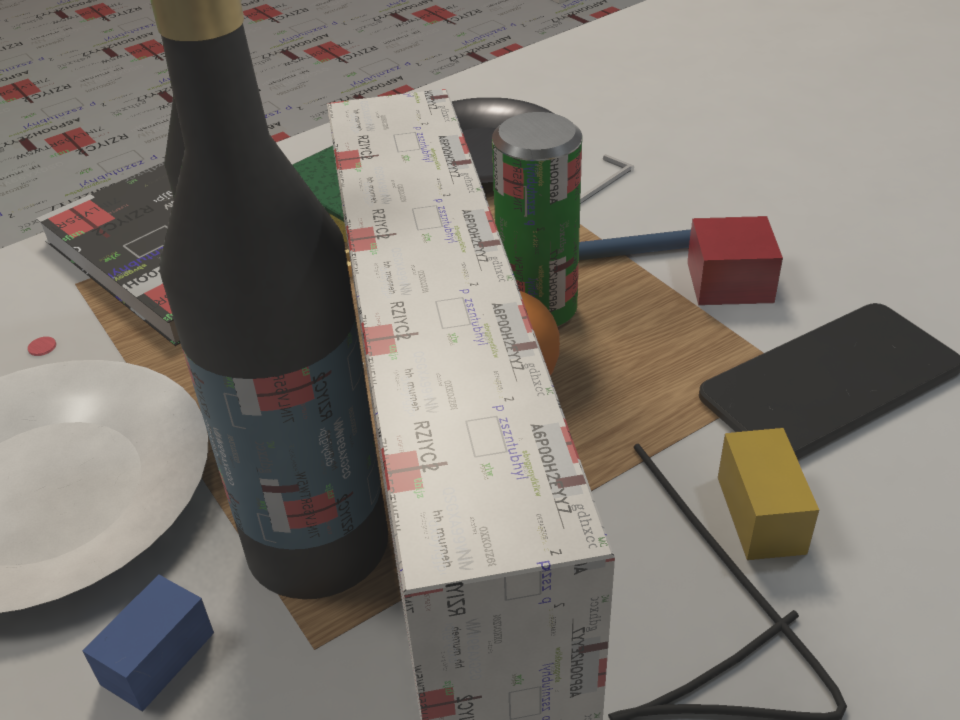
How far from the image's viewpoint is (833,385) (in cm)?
60.8

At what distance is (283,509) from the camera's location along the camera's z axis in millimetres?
472

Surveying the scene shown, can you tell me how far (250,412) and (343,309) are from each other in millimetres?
59

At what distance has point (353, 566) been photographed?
1.684 feet

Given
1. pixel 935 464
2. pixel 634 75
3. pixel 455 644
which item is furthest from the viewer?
pixel 634 75

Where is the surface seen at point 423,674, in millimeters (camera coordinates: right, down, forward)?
(-16, 88, 286)

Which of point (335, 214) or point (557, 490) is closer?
point (557, 490)

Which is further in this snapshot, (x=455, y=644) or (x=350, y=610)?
(x=350, y=610)

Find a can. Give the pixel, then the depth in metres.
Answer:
[540,206], 0.602 metres

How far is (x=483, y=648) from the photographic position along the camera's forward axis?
283 millimetres

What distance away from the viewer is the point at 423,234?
383 millimetres

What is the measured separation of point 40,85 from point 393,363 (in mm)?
2581

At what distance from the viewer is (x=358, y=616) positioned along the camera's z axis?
50.8 cm

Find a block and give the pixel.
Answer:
[767, 494]

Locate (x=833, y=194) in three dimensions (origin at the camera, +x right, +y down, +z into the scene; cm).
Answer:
(27.0, -12.6, 78.1)

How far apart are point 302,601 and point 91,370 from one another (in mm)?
222

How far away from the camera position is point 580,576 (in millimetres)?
270

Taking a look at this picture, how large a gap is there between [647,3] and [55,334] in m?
0.696

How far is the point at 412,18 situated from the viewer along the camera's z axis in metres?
2.796
